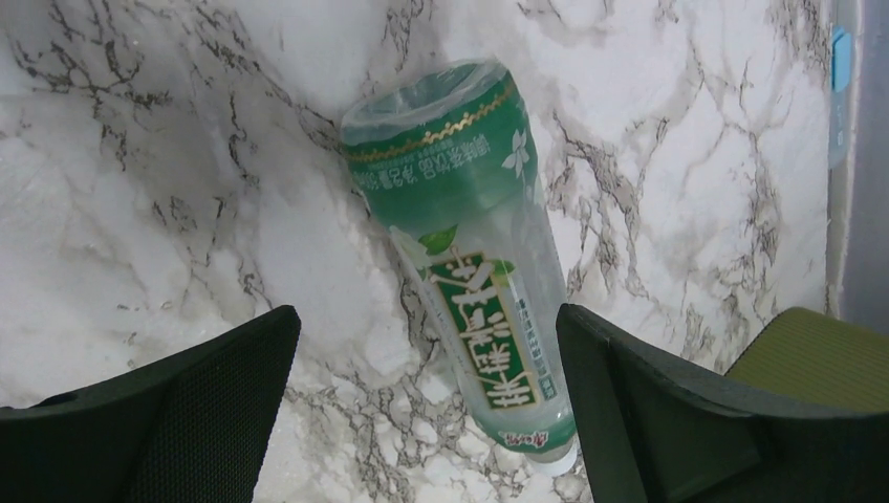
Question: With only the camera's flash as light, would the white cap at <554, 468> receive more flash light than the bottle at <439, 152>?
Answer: no

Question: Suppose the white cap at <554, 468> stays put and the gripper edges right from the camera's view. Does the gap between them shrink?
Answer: yes

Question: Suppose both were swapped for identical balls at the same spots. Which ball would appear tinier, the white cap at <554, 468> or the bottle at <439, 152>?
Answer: the white cap

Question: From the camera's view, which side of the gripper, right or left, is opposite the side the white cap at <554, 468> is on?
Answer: left

